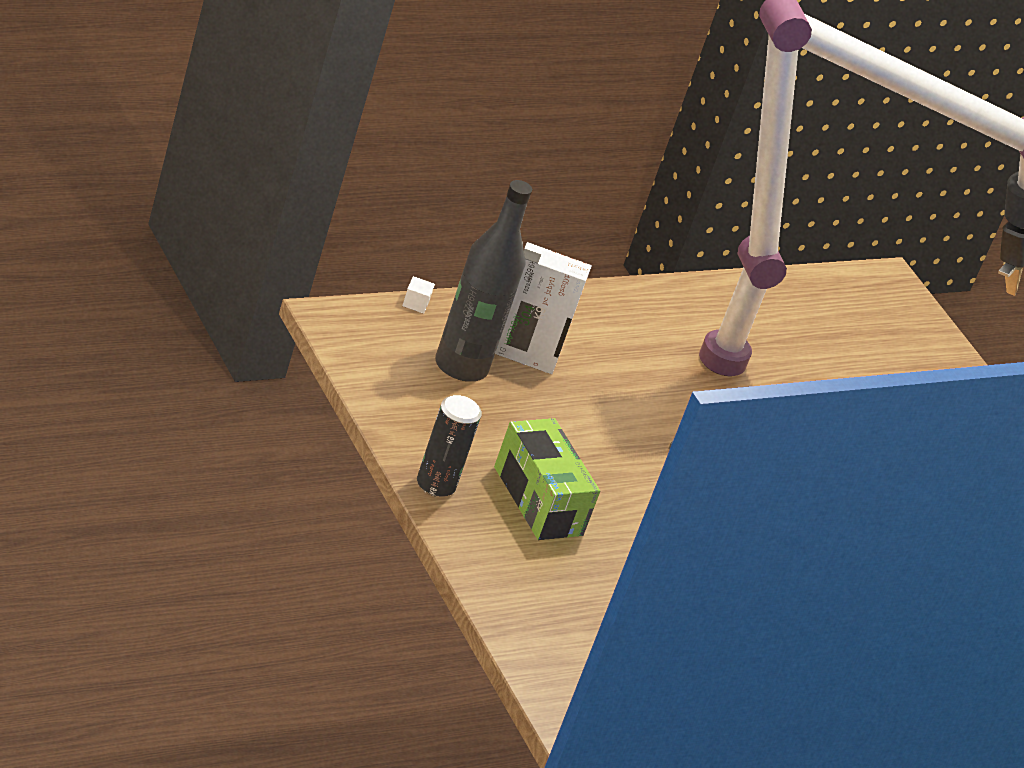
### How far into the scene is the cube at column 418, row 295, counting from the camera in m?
4.30 metres

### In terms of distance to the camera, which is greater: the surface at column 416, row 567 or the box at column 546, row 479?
the surface at column 416, row 567

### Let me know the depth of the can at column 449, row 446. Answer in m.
3.97 metres

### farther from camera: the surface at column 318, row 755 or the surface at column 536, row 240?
the surface at column 536, row 240

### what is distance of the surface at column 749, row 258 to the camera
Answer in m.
4.29 metres

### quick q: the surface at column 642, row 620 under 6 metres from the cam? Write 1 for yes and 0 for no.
1

